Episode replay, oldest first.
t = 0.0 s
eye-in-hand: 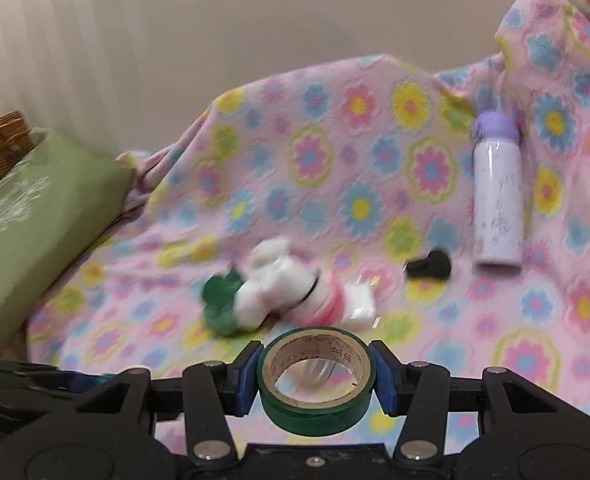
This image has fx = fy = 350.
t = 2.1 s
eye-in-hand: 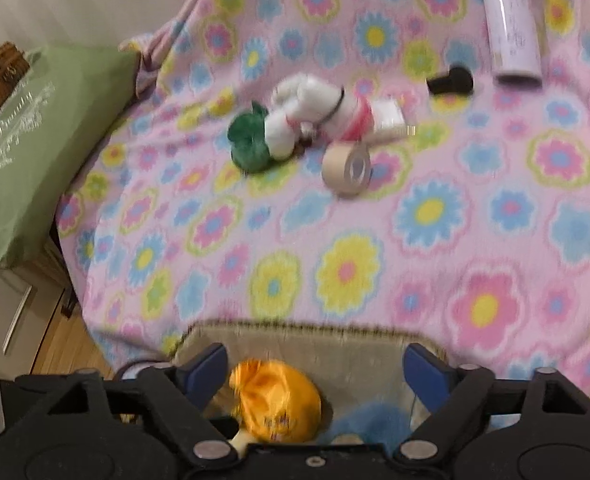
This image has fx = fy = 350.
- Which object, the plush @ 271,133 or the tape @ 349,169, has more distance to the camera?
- the plush
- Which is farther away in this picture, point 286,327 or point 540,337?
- point 286,327
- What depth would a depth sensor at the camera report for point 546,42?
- 29.3 centimeters
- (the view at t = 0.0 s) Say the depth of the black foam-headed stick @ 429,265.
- 39.1 centimeters
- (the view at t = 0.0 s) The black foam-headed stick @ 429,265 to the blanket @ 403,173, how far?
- 12.3 centimeters
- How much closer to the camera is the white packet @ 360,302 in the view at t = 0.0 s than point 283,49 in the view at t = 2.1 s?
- 8.9 centimeters
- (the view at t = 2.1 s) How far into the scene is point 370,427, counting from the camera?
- 22.4 centimeters
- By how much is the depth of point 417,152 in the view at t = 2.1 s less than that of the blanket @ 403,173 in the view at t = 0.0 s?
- 10.0 centimeters
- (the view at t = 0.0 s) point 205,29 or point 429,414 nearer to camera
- point 429,414
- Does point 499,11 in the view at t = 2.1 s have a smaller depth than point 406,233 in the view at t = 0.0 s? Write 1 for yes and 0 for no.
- 1
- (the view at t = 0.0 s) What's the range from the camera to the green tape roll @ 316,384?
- 30.8 centimeters
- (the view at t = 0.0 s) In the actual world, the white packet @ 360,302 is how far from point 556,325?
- 21.3 centimeters
